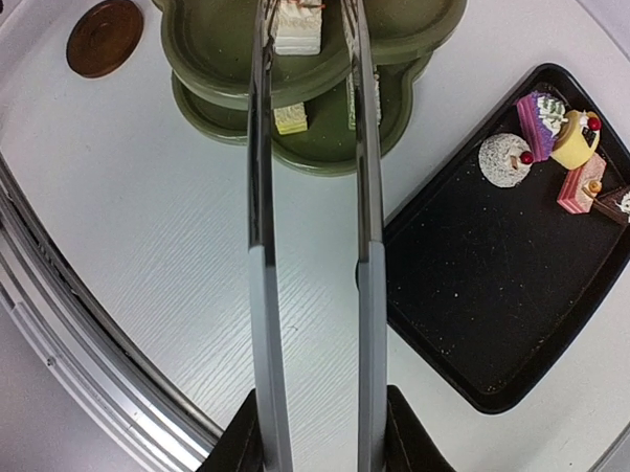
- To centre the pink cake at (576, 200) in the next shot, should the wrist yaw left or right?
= right
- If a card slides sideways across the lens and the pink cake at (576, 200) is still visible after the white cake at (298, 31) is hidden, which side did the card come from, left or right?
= left
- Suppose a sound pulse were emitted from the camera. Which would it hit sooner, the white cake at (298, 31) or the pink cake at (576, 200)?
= the white cake
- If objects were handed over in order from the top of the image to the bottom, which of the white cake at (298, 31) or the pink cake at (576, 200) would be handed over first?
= the white cake
